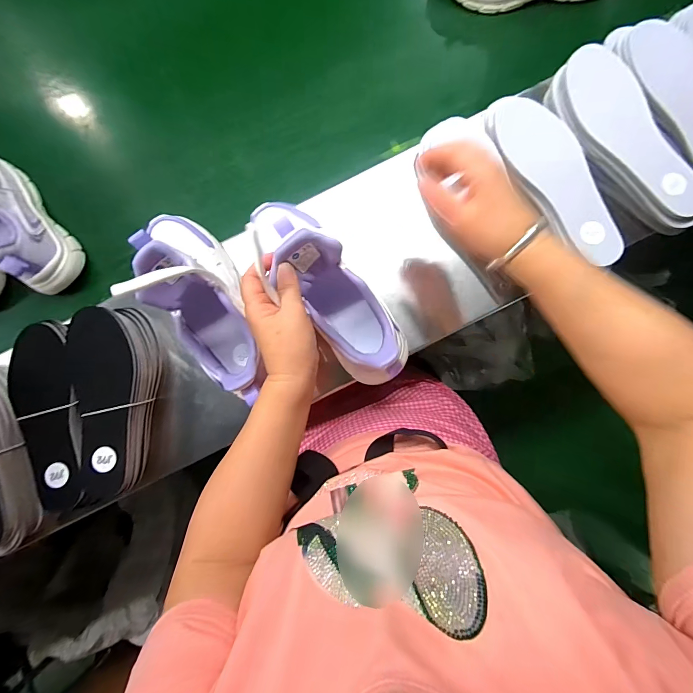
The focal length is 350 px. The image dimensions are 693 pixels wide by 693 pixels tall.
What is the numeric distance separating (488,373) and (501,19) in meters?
0.824

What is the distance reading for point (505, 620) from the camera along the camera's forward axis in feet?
0.589

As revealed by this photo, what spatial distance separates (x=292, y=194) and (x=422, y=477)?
0.410 m

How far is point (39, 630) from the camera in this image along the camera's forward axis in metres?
0.987

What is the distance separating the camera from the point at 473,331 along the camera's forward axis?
1.061m

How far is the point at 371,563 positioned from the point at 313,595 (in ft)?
0.135

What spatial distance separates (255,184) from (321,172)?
94 millimetres

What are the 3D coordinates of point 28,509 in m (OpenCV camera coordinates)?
(-0.345, 0.176, 0.379)

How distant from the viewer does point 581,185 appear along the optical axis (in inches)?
15.96

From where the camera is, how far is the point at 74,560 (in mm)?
1035

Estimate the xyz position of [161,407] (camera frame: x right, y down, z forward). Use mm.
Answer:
(-239, 79, 454)

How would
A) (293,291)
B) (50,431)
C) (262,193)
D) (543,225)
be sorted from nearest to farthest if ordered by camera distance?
(543,225) < (293,291) < (50,431) < (262,193)

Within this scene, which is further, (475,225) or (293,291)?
(293,291)

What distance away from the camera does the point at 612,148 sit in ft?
1.308

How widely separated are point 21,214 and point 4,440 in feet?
0.864

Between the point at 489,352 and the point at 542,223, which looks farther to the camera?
the point at 489,352

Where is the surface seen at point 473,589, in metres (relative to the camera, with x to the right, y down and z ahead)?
(0.072, 0.137, 0.198)

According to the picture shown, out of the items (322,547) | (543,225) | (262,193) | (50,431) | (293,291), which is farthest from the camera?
(262,193)

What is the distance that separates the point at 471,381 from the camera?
110.0cm

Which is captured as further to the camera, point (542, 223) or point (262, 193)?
point (262, 193)

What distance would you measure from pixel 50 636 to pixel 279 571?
1.321 metres

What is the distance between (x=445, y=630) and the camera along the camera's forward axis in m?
0.184

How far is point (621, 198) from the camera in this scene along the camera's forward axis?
0.412 metres
